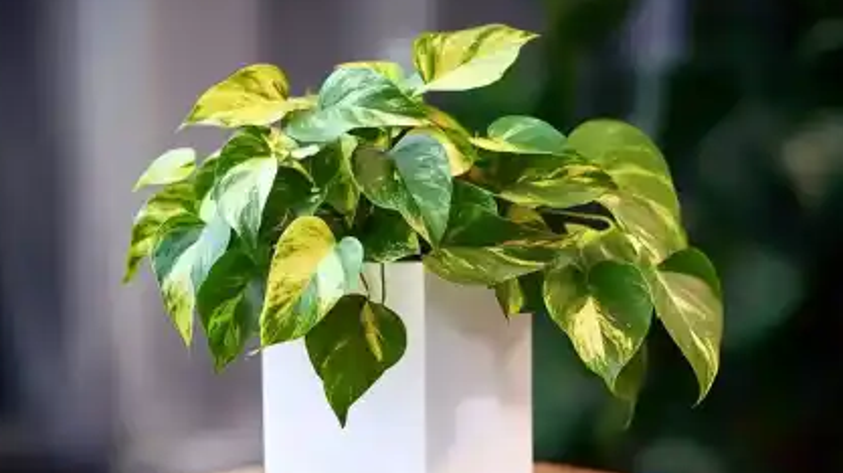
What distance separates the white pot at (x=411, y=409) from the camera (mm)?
The depth is 1128 mm.

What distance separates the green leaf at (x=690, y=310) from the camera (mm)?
The depth is 1145 mm.

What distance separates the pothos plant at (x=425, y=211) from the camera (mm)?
The depth is 1067 mm.

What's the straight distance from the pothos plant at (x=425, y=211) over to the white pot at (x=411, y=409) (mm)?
Best guess: 121 mm.

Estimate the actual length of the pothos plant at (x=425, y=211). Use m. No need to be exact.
I'd guess 0.31 m.

